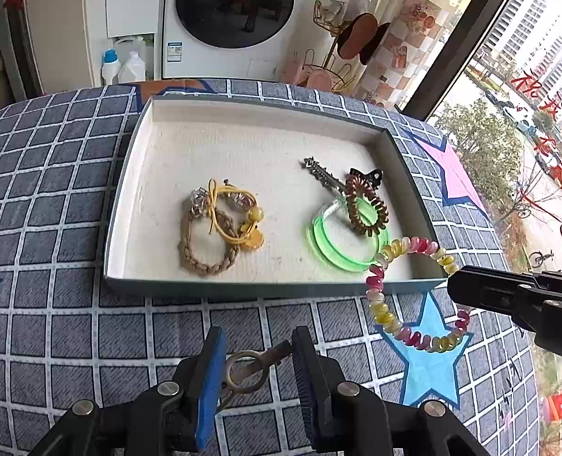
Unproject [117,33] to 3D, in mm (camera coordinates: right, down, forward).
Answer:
(-702, -919, 922)

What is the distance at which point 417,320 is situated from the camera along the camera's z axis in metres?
0.244

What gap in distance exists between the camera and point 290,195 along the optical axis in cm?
27.5

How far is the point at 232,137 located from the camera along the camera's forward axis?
0.989 feet

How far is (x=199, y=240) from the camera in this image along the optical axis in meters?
0.224

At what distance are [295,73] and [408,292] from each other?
122.4 cm

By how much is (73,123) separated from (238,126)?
206mm

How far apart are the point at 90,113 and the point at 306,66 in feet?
3.708

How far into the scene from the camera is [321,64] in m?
1.316

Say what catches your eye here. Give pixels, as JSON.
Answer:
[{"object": "small metal ring clip", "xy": [251, 368]}]

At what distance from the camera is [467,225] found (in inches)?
13.78

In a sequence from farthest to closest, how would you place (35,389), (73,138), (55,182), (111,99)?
(111,99) → (73,138) → (55,182) → (35,389)

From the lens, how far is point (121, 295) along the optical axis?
0.187 meters

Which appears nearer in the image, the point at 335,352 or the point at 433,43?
the point at 335,352

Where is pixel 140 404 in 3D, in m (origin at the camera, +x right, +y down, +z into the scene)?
(-0.039, 0.049, 0.062)

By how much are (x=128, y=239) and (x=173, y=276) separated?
5.1 centimetres

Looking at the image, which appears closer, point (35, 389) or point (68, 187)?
point (35, 389)

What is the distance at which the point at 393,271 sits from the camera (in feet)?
0.863
